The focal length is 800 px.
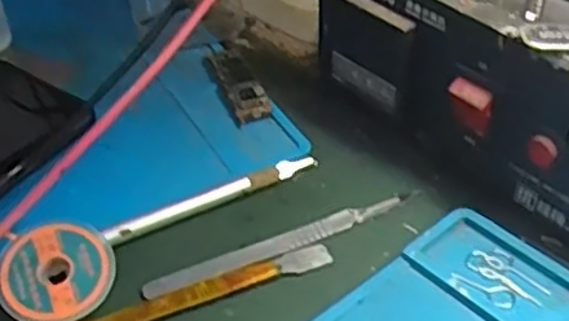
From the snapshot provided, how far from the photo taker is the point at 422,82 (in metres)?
0.341

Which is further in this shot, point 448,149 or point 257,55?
point 257,55

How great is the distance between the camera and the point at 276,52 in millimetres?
439

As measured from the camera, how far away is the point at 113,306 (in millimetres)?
313

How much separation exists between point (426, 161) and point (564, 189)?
7.2 centimetres

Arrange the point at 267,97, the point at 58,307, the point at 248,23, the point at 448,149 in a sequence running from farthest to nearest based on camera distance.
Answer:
1. the point at 248,23
2. the point at 267,97
3. the point at 448,149
4. the point at 58,307

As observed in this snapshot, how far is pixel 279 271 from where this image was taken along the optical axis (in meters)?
0.323

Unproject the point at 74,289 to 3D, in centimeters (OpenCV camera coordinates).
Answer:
(-8.1, 5.0, 31.0)

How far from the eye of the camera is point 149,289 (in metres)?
0.322

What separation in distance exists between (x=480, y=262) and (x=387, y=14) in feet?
0.356

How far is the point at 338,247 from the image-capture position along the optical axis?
0.335m

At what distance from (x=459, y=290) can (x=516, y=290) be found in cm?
2.3

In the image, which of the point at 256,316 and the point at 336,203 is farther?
the point at 336,203

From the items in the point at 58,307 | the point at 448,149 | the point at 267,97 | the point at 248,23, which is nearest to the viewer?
the point at 58,307

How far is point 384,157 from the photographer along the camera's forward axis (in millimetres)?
375

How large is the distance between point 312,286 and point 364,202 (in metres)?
0.059

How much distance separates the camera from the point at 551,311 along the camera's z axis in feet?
1.001

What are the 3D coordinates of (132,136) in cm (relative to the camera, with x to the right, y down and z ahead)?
(-7.6, -1.2, 40.4)

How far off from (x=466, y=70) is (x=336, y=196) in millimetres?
83

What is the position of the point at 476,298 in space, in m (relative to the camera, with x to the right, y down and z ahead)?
(0.075, 0.053, 0.309)

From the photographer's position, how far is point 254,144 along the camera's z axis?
1.276 feet

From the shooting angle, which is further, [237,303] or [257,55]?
[257,55]

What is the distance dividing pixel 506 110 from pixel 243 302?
128 mm
